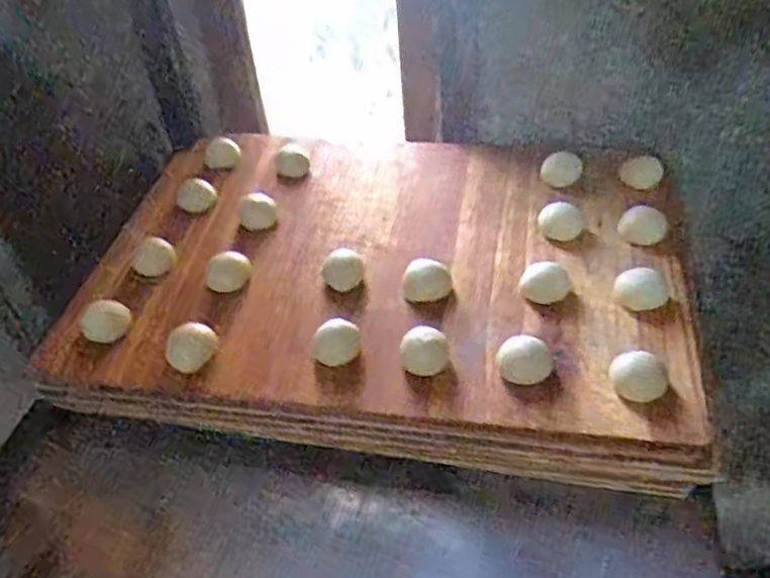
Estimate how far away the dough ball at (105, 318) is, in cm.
65.7
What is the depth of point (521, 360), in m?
0.568
